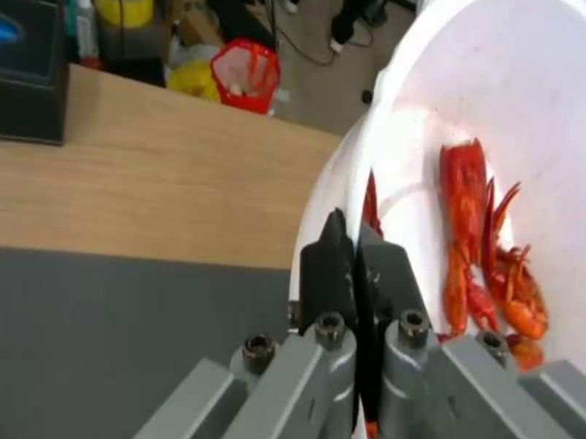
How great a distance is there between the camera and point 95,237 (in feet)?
1.66

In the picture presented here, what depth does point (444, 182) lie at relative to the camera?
0.23 meters

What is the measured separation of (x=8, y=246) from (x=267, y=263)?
33.7 cm

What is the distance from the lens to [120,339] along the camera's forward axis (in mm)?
459

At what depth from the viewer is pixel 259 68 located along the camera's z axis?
1.65 meters

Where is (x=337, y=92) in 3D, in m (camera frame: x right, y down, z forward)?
(0.277, -0.590, 2.243)

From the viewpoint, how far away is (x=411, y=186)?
0.732ft

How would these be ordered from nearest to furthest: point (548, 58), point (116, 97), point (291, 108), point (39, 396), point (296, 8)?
point (548, 58) < point (39, 396) < point (116, 97) < point (291, 108) < point (296, 8)

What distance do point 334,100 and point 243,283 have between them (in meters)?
1.78

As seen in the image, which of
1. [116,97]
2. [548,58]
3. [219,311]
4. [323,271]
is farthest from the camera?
[116,97]

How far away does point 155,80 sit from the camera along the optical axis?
95.9 centimetres

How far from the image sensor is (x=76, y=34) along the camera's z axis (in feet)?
2.82

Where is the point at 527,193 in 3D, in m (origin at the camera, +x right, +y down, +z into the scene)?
(0.159, -0.013, 0.234)

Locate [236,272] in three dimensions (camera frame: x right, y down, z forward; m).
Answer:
(-0.087, 0.061, 0.559)

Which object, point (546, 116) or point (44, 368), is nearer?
point (546, 116)

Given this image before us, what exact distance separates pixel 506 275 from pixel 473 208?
0.04 m

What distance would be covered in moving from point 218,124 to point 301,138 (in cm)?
16.6

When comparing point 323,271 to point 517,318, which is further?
point 517,318

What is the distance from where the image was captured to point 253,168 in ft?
2.17

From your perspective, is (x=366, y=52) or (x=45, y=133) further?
(x=366, y=52)

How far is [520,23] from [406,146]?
0.07m

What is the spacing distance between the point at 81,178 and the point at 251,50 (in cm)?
117.9

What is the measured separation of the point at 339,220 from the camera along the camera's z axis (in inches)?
5.37
